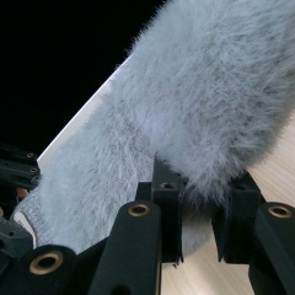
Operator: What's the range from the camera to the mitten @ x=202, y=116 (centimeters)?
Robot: 8.4 centimeters
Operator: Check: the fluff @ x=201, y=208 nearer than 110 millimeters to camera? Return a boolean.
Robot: true
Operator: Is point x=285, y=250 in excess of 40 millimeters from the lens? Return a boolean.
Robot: true
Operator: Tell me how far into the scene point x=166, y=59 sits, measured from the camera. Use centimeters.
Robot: 9.6 centimeters
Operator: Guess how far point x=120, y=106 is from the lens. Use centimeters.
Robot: 12.3 centimeters
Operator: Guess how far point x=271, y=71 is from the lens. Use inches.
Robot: 2.9 inches
